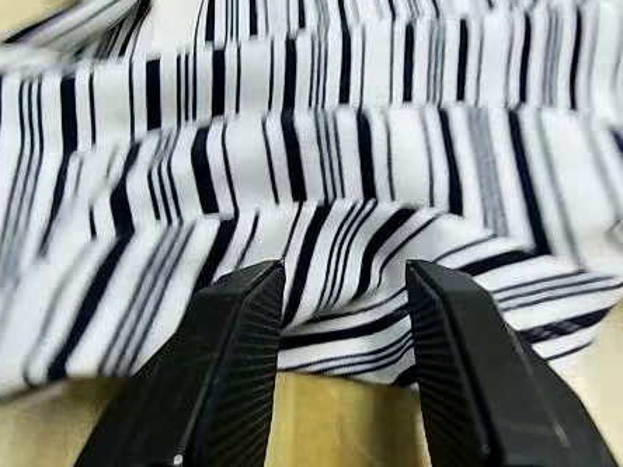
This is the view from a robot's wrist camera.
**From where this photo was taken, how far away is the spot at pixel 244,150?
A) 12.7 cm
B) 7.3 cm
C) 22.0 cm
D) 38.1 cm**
A

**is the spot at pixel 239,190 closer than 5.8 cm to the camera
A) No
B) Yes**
A

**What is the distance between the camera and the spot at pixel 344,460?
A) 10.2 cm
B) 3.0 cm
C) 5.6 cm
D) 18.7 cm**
A

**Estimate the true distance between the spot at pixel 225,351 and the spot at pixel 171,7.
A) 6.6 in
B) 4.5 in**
A

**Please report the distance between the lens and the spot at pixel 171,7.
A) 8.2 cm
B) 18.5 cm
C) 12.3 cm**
B

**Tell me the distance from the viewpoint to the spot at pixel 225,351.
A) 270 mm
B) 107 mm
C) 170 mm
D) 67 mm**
D

